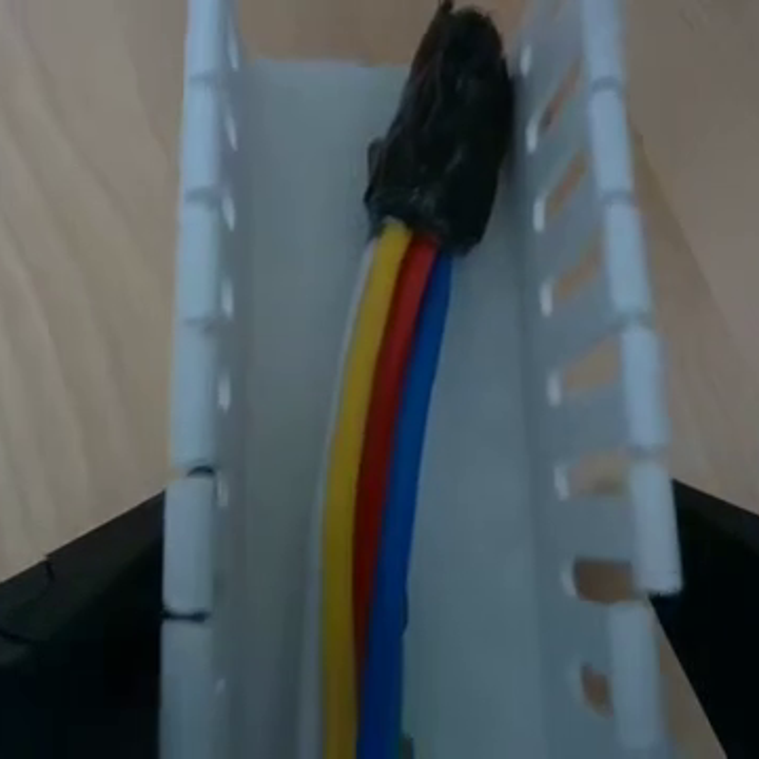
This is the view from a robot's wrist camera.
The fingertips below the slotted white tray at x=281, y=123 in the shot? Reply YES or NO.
YES.

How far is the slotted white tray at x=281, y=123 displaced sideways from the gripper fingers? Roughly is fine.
Left by 3 cm.

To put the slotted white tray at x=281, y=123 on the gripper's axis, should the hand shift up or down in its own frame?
Up.

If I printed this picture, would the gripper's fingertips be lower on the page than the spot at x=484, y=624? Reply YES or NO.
NO.

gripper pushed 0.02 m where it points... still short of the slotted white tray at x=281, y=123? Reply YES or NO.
YES.

